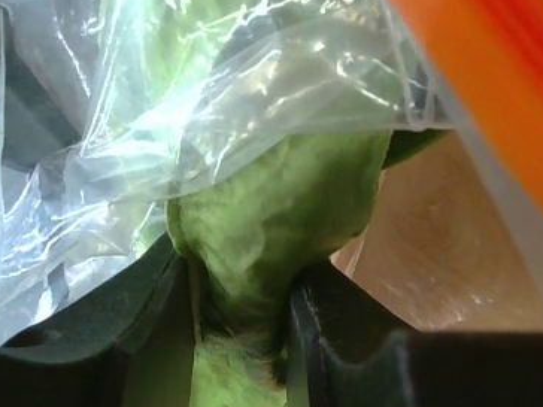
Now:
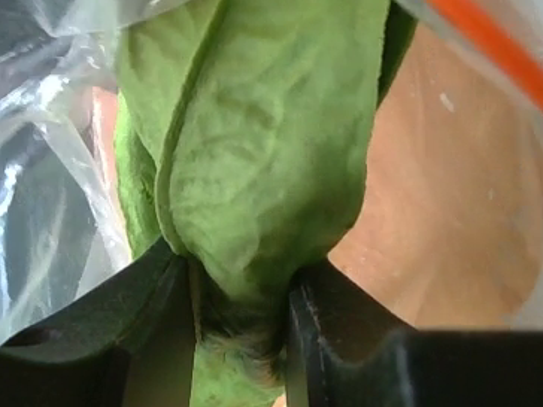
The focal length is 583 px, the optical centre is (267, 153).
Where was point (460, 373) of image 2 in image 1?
on the gripper
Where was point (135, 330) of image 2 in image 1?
on the gripper
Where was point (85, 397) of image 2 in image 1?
on the gripper
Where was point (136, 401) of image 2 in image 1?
on the gripper
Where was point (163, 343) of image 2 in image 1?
on the gripper
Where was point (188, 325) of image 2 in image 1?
on the gripper
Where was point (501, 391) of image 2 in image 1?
on the gripper
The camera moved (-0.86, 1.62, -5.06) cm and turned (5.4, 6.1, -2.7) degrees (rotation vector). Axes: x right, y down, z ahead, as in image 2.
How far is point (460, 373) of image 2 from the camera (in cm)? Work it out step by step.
Match in image 1: it moves with the camera, so can't triangulate
Depth ≈ 3.2 cm
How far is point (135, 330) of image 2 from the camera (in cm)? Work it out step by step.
Match in image 1: it moves with the camera, so can't triangulate
Depth ≈ 7.9 cm
